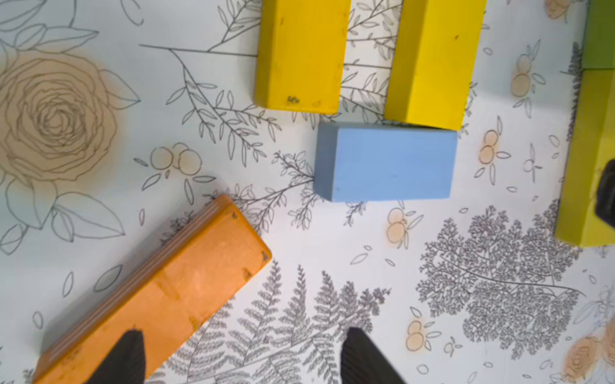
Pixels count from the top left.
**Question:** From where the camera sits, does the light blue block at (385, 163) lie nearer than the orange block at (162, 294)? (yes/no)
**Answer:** No

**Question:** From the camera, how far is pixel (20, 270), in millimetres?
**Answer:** 114 mm

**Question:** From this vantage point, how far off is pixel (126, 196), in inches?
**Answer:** 4.9 in

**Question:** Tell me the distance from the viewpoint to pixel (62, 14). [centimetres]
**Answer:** 9.9 cm

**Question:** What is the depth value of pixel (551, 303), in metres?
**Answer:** 0.260 m

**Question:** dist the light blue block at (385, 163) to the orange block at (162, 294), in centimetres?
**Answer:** 9.8 cm

